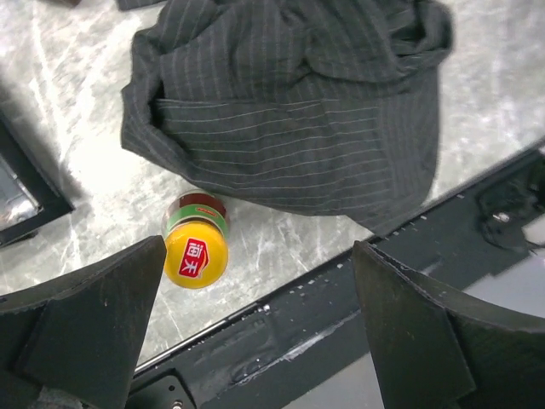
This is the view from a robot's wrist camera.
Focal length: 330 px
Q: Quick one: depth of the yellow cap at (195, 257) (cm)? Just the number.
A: 16.3
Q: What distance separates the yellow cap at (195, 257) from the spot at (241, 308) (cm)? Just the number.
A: 22.1
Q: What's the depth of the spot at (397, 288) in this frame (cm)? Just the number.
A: 9.5
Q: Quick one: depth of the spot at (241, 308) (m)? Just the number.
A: 0.366
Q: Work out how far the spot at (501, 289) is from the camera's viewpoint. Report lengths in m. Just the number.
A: 0.440
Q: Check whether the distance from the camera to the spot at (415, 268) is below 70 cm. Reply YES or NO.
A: YES
